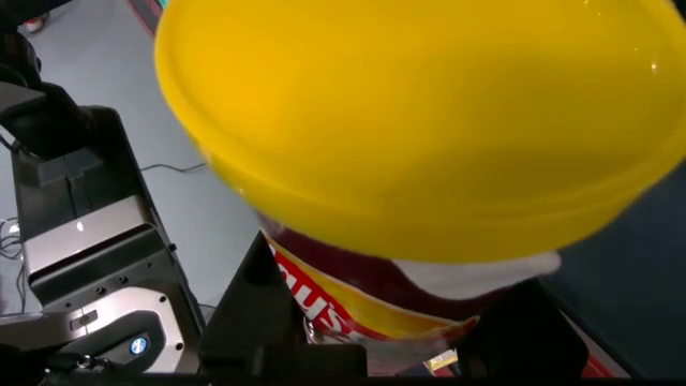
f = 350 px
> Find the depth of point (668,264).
About 20.6 centimeters
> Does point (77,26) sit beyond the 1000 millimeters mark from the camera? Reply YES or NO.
YES
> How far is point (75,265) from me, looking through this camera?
About 40.2 centimeters
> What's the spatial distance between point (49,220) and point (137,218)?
About 10.5 centimeters
